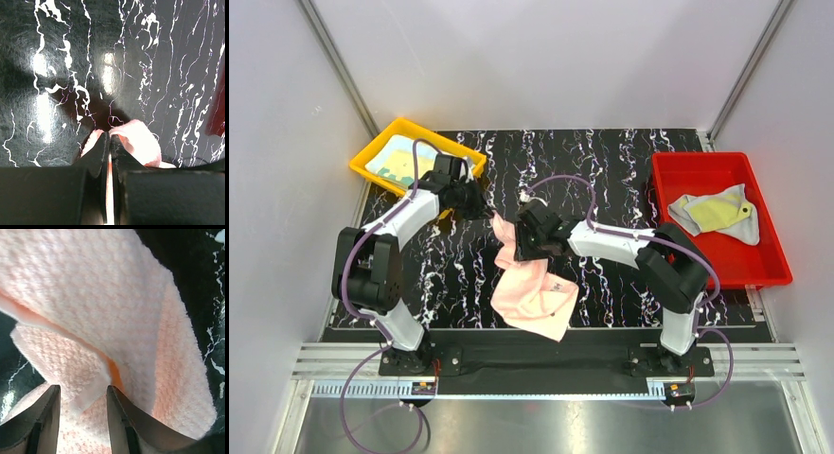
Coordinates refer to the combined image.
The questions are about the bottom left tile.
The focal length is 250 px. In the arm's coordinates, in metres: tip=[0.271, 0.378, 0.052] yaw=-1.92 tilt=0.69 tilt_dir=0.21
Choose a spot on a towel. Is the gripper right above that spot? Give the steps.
Towel: pixel (70, 279)
Going straight down, the gripper lands at: (92, 383)
Offset right in the picture ≈ 0.000 m
Offset up in the picture ≈ 0.064 m
Picture right, in the arm's axes = (cos(yaw), sin(yaw)) = (cos(-1.92), sin(-1.92)) = (-0.342, -0.940)
Picture up, in the arm's axes = (-sin(yaw), cos(yaw)) = (0.940, -0.342)
Move = offset right × picture right + offset up × picture up = 0.000 × (-0.342, -0.940) + 0.064 × (0.940, -0.342) = (0.060, -0.022) m
Target = tip + move = (0.271, 0.378) + (0.060, -0.022) = (0.331, 0.356) m
Length of the move = √(0.060² + (-0.022)²) = 0.064 m
Lined up (within 0.02 m)? 0.064 ≥ 0.02, so no
